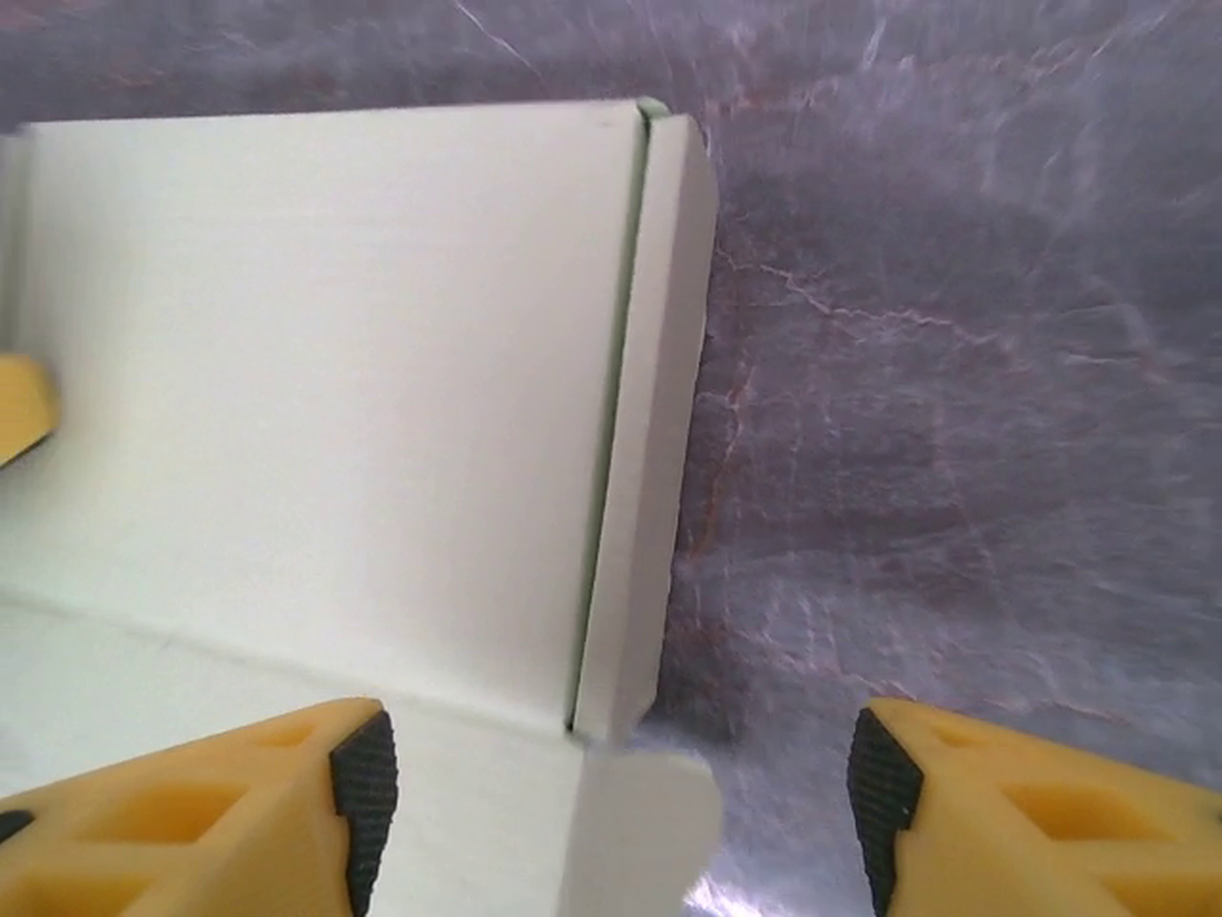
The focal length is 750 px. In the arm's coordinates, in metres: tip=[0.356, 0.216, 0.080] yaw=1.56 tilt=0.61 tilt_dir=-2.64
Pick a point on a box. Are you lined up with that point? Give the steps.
Box: pixel (371, 354)
Spot straight below the gripper: (720, 644)
Gap right in the picture: about -0.053 m
Gap up in the picture: about 0.054 m
Picture right, in the arm's axes = (cos(yaw), sin(yaw)) = (cos(1.56), sin(1.56)) = (0.011, 1.000)
Picture up, in the arm's axes = (-sin(yaw), cos(yaw)) = (-1.000, 0.011)
Move = gap right * picture right + gap up * picture up = -0.053 * (0.011, 1.000) + 0.054 * (-1.000, 0.011) = (-0.055, -0.052) m
New position = tip + move = (0.356, 0.216) + (-0.055, -0.052) = (0.301, 0.164) m
Length of the move = sqrt((-0.055)^2 + (-0.052)^2) = 0.076 m
Lined up (within 0.02 m)? 0.076 >= 0.02, so no
